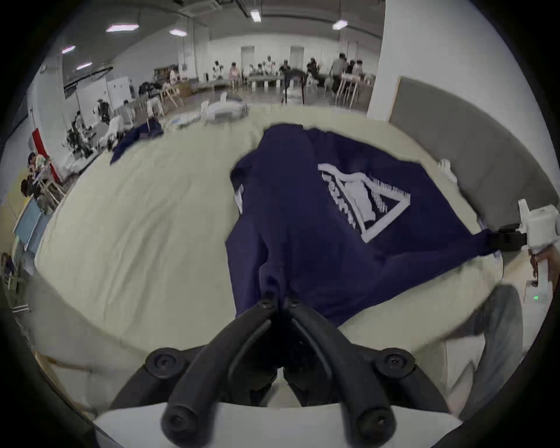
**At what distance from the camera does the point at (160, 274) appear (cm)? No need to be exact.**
approx. 20 centimeters

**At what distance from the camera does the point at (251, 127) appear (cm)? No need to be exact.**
approx. 53 centimeters

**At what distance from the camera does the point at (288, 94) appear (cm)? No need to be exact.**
approx. 235 centimeters

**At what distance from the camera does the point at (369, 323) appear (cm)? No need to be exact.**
approx. 17 centimeters

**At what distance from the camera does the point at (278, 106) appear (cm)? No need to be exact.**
approx. 78 centimeters

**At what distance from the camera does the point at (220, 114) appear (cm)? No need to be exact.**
approx. 57 centimeters

